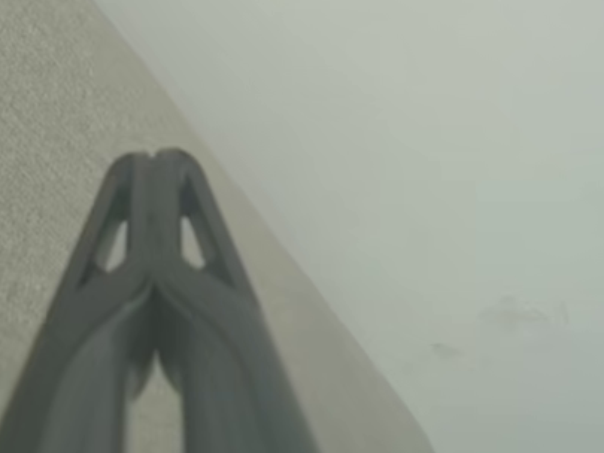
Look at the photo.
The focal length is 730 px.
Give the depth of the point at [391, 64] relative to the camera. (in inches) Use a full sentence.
Relative to the camera, the point at [391, 64] sits at a depth of 26.7 in.

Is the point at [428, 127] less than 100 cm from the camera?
Yes.

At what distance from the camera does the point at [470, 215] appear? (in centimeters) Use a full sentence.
The depth of the point at [470, 215] is 80.6 cm.

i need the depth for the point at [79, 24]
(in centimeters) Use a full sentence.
The z-distance from the camera to the point at [79, 24] is 35.7 cm.

